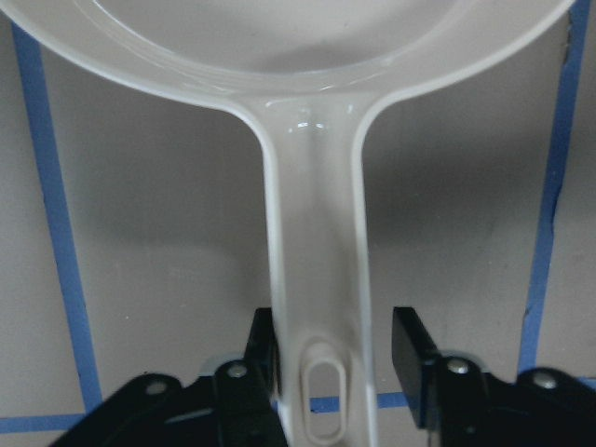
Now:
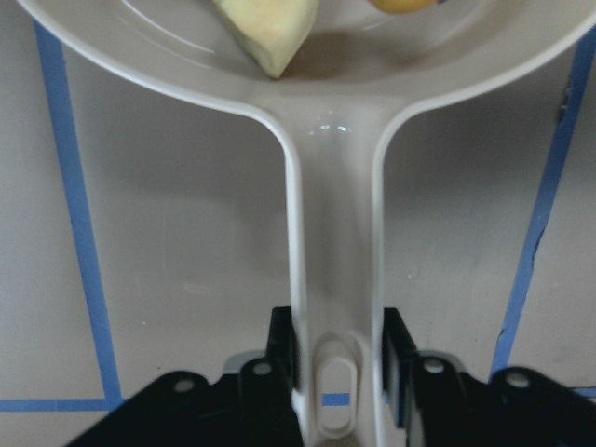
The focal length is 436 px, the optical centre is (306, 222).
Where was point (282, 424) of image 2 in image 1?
on the gripper
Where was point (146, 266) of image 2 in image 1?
[128, 250]
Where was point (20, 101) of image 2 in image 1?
out of view
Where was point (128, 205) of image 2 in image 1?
[107, 179]
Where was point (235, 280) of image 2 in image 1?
[226, 262]
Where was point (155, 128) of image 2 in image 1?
[134, 91]
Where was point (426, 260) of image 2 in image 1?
[435, 230]
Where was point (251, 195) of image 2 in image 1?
[240, 162]
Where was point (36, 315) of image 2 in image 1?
[7, 313]
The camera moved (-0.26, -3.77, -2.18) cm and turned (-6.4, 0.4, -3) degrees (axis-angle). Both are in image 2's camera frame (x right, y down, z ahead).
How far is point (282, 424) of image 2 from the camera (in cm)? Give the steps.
In image 1: it moves with the camera, so can't triangulate
Depth by eye: about 8.1 cm
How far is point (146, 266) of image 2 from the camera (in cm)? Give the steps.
In image 1: (128, 250)
Lens distortion: small
With the camera's turn undone = (128, 250) rotated by (6.4, -0.4, 3) degrees = (124, 192)
Disparity in y = 192 - 266 = -74 px
Pixels from centre = 192 - 222 = -30 px
Depth = (focal length * move down - pixels from centre * move ahead) / disparity = (436 * (-3.77) - (-30) * (-2.18)) / (-74) = (-1643.72 - 65.4) / (-74) = -1709.12 / (-74) = 23.1 cm
